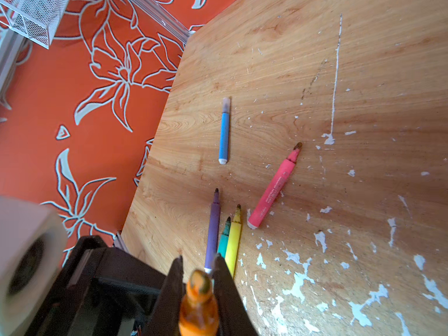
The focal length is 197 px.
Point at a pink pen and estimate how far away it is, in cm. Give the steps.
Location: (274, 189)
Opposite edges: (250, 227), (301, 144)
Span in pixels = √((301 - 250)² + (227 - 144)²) = 97 px
True span ≈ 12.1 cm
Distance from the camera = focal length × true span / span in pixels = 197 × 12.1 / 97 = 24.6 cm
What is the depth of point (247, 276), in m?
0.260
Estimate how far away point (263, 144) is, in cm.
30.6
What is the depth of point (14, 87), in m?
0.520
